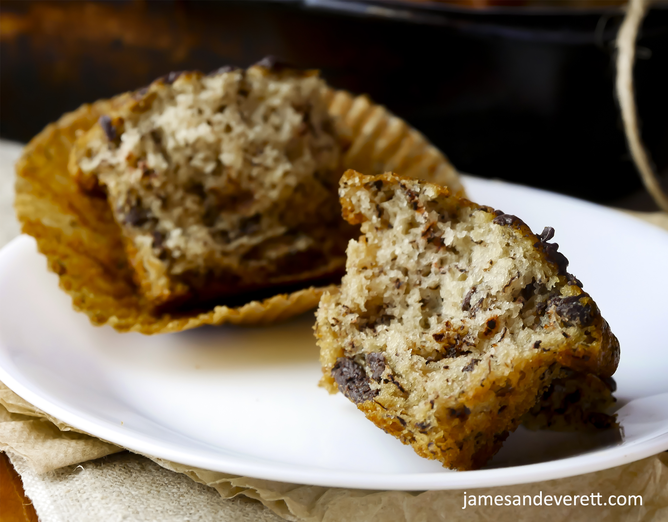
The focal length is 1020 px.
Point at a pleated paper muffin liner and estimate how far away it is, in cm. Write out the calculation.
Pixel: (101, 240)
Endpoints: (38, 247), (445, 160)
Size in pixels = √((445 − 38)² + (247 − 160)²) = 416 px
True size ≈ 9.8 cm
Depth = focal length × true size ÷ size in pixels = 1020 × 9.8 ÷ 416 = 24.0 cm
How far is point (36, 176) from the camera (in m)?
0.242
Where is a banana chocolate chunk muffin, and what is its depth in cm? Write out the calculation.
Pixel: (451, 320)
Endpoints: (339, 194), (537, 395)
Size in pixels = √((537 − 339)² + (395 − 194)²) = 282 px
True size ≈ 5.0 cm
Depth = focal length × true size ÷ size in pixels = 1020 × 5.0 ÷ 282 = 18.1 cm
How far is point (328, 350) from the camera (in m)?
0.190
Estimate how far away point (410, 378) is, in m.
0.180
